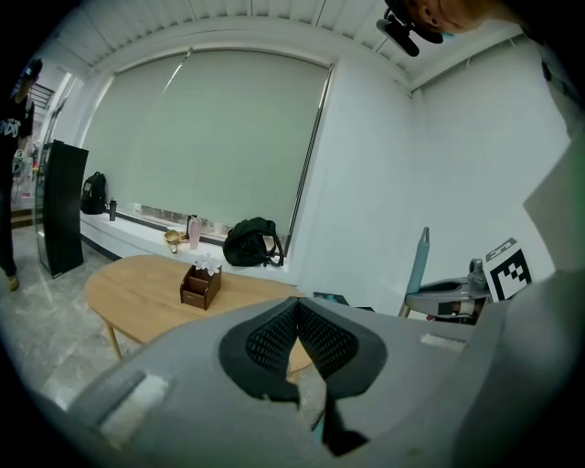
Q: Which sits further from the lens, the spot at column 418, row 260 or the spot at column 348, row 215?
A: spot at column 348, row 215
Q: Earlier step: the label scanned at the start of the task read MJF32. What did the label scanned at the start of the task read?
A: MJF32
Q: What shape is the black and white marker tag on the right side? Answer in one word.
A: Square
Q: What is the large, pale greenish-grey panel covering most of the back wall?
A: A window blind
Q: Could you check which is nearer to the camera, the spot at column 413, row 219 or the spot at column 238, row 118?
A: spot at column 238, row 118
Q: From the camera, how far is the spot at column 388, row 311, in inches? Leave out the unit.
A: 42.8
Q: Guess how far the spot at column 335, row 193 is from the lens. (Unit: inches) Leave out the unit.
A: 39.0
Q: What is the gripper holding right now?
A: Nothing
